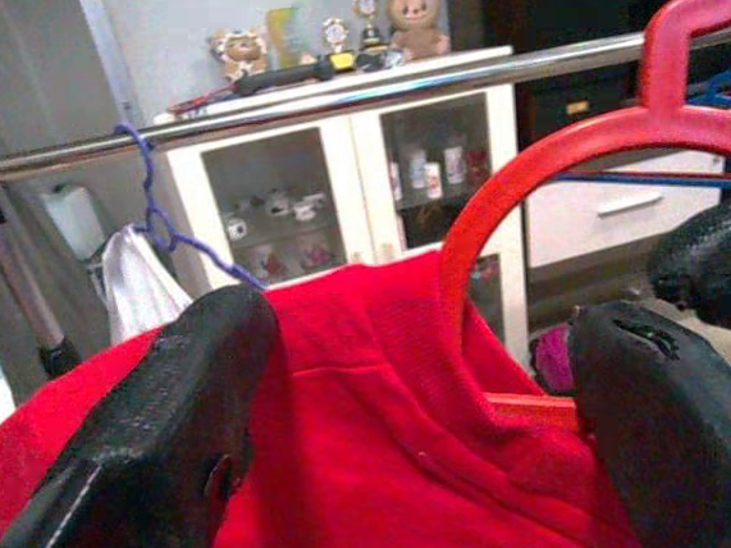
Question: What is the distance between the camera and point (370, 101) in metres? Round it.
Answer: approx. 0.43 meters

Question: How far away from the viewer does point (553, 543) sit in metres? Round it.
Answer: approx. 0.10 meters

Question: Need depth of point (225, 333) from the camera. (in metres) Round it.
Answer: approx. 0.08 meters

